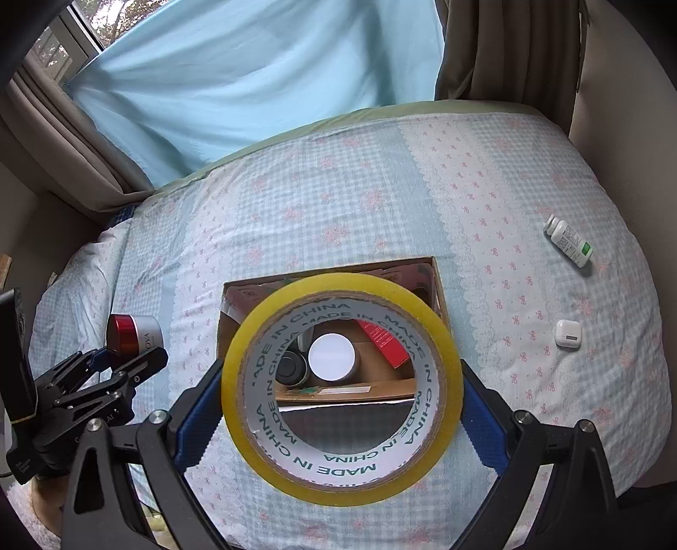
### For my lab report, what is the width of the white-lidded jar? Reply in plain English.
In reality, the white-lidded jar is 2.7 inches wide.

### The box — depth? Reply in plain English.
The z-distance from the camera to the box is 11.8 inches.

### Guess how far the checked bedspread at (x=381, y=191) is from the lens. Reply in plain English.
Seen from the camera, the checked bedspread lies at a depth of 19.2 inches.

### Say which is nearer to the lens: the yellow tape roll or the white-lidded jar. Reply in plain English.
Comparing the yellow tape roll and the white-lidded jar, the smaller distance from the camera belongs to the yellow tape roll.

